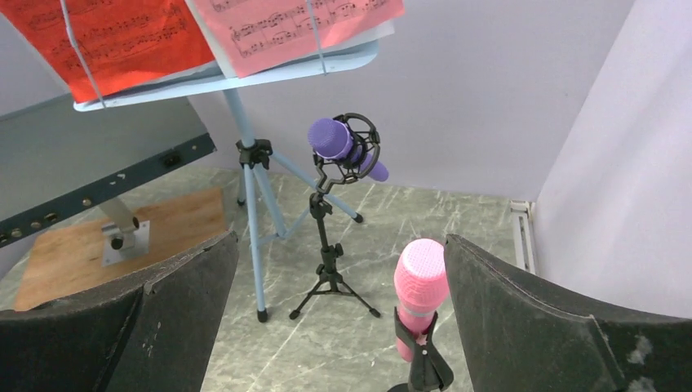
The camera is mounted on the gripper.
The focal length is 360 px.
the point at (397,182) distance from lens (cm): 88.9
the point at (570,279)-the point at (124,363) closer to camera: point at (124,363)
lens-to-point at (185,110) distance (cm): 60.9
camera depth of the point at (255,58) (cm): 40.9
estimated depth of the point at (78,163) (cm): 53.9
